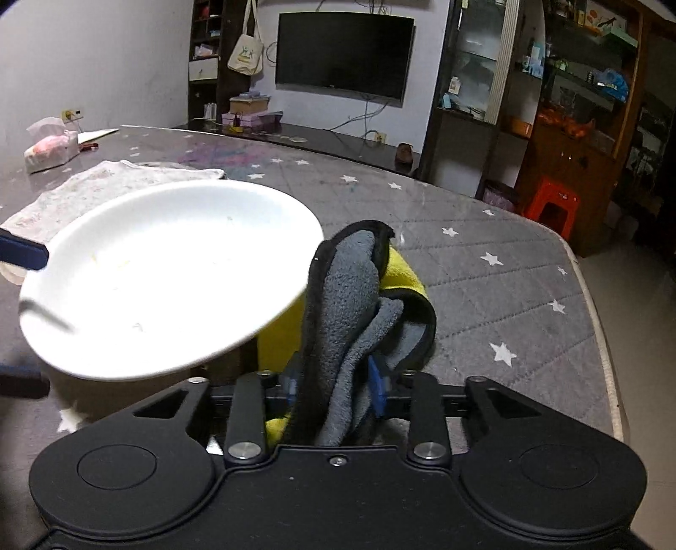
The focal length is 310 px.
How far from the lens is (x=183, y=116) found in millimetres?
2201

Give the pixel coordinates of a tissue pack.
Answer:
(50, 147)

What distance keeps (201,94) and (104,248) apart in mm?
2680

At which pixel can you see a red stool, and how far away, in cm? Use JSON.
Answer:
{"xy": [549, 207], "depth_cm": 156.1}

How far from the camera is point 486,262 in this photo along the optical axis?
0.299 meters

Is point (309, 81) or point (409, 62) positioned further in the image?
point (309, 81)

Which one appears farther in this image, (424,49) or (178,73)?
(178,73)

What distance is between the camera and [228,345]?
0.416 ft

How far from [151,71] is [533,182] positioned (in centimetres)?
281.5

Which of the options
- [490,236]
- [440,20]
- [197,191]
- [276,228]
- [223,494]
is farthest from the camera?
[440,20]

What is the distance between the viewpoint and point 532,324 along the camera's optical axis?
0.231 meters

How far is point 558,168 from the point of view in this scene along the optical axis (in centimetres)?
160.0

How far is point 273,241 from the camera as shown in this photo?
23.8cm

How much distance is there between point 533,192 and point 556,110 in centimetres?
68.8

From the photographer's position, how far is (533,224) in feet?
1.340

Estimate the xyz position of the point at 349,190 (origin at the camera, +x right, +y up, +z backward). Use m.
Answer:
(0.014, 0.114, -0.393)

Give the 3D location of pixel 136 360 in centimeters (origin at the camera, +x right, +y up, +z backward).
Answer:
(-8.7, -3.4, -11.3)

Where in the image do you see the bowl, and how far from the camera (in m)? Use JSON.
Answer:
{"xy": [168, 274], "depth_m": 0.217}

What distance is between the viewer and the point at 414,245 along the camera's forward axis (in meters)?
0.304

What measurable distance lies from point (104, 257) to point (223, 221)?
115mm
